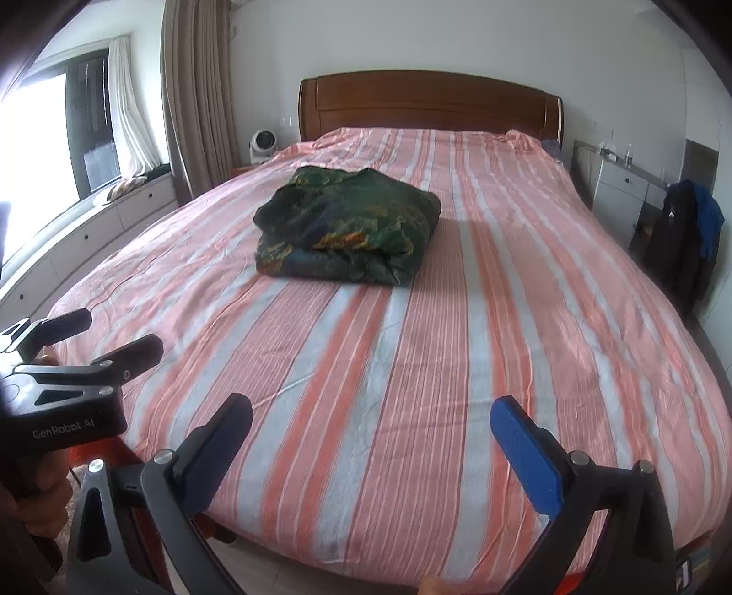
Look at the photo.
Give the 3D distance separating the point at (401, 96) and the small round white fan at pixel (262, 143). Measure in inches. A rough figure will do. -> 46 inches.
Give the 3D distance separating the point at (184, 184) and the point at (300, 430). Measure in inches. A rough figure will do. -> 92 inches.
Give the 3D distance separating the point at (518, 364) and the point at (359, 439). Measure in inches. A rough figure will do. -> 8 inches.
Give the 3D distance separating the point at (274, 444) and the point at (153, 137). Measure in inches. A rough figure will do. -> 102 inches.
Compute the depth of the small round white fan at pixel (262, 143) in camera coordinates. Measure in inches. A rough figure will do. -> 75 inches.
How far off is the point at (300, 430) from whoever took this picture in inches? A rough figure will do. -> 10 inches.
